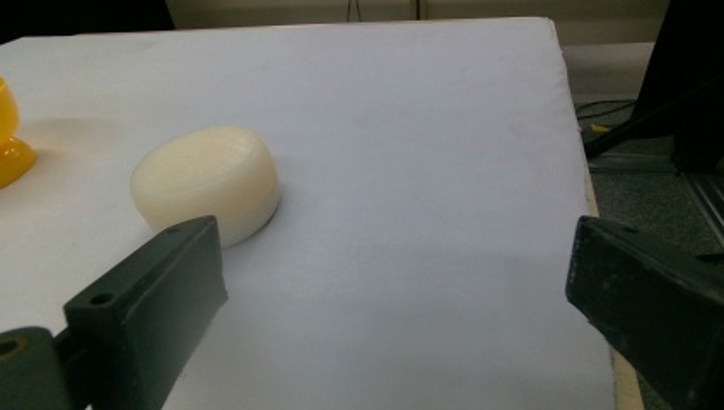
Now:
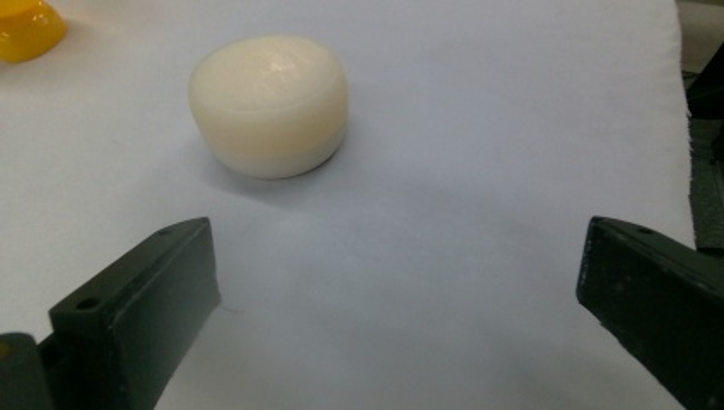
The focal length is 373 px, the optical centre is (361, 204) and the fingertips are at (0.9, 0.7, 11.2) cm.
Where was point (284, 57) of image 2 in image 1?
[211, 143]
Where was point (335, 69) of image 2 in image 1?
[256, 145]
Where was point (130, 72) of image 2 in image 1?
[90, 183]
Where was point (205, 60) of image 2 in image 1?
[145, 158]
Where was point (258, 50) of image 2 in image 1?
[189, 142]
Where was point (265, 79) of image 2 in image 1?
[194, 164]
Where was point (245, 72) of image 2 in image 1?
[177, 161]
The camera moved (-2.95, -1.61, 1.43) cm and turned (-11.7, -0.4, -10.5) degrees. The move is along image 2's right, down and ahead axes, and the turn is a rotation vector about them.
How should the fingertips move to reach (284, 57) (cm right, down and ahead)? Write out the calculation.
In image 1: (211, 143)
Lens distortion: small
Without the rotation = (211, 143) rotated by (11.7, 0.4, 10.5) degrees = (226, 33)
Parallax in x = 226 - 284 = -58 px
Pixels from centre = 226 - 361 = -135 px
Depth = (focal length * move right - pixels from centre * move ahead) / parallax = (373 * (-2.95) - (-135) * 1.43) / (-58) = (-1100.35 - (-193.05)) / (-58) = -907.3 / (-58) = 15.6 cm
Right of the camera = (x - centre x) * depth / focal length = (284 - 361) * 15.6 / 373 = -3.2 cm
Down from the camera = (y - centre y) * depth / focal length = (57 - 204) * 15.6 / 373 = -6.1 cm
Offset = (right, down, depth) - fingertips = (-3.2, -6.1, 15.6) - (0.9, 0.7, 11.2) = (-4.1, -6.8, 4.4) cm
Between the fingers? no
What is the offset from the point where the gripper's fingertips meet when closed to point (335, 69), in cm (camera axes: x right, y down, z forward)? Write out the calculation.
In image 1: (256, 145)
Lens distortion: small
Without the rotation = (256, 145) rotated by (11.7, 0.4, 10.5) degrees = (273, 44)
Parallax in x = 273 - 335 = -62 px
Pixels from centre = 273 - 361 = -88 px
Depth = (focal length * move right - pixels from centre * move ahead) / parallax = (373 * (-2.95) - (-88) * 1.43) / (-62) = (-1100.35 - (-125.84)) / (-62) = -974.51 / (-62) = 15.7 cm
Right of the camera = (x - centre x) * depth / focal length = (335 - 361) * 15.7 / 373 = -1.1 cm
Down from the camera = (y - centre y) * depth / focal length = (69 - 204) * 15.7 / 373 = -5.7 cm
Offset = (right, down, depth) - fingertips = (-1.1, -5.7, 15.7) - (0.9, 0.7, 11.2) = (-2.0, -6.4, 4.5) cm
Between the fingers? no
